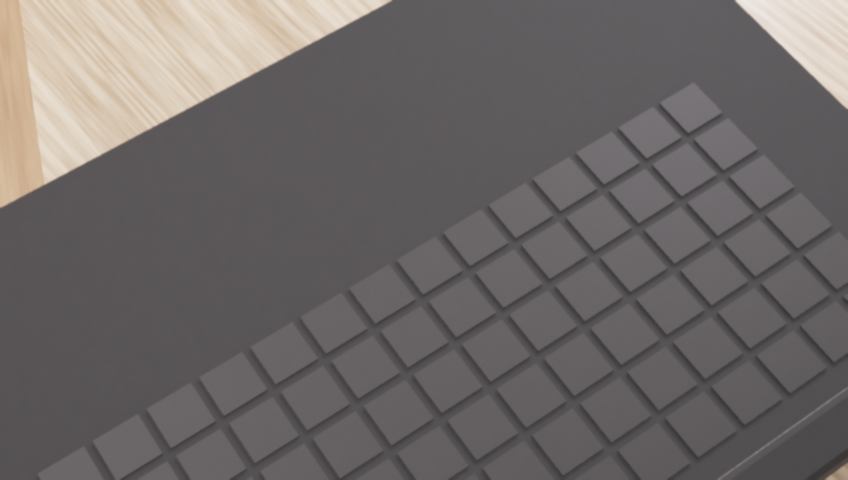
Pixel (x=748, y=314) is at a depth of 17.2 inches.
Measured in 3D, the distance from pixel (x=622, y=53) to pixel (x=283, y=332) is 6.5 inches.
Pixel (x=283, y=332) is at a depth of 17.1 inches.
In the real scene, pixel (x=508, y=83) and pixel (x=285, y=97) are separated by 3.2 inches, point to point.
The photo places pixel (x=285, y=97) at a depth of 19.0 inches.
